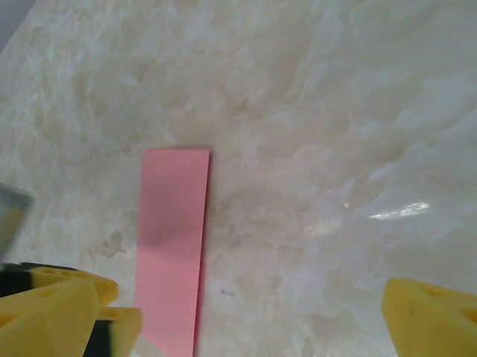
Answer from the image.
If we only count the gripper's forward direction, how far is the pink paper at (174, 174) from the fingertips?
about 185 mm
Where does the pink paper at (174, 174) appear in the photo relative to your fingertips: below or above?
above
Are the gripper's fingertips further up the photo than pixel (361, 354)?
yes
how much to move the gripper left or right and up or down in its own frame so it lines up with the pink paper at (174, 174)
left 60 mm; down 42 mm
